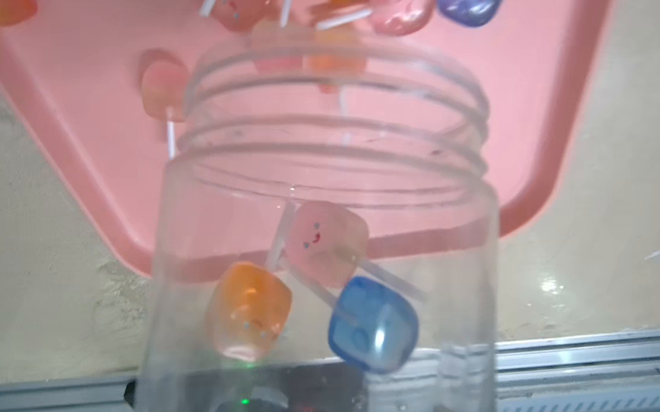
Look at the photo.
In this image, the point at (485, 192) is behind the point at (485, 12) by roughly 5.3 cm.
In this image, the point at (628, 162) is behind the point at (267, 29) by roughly 6.0 cm.
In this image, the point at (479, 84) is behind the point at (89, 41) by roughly 2.5 cm.
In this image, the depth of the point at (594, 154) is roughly 19.7 cm.
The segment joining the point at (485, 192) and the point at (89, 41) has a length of 18.0 cm.
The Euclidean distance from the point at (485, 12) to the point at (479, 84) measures 2.7 cm.
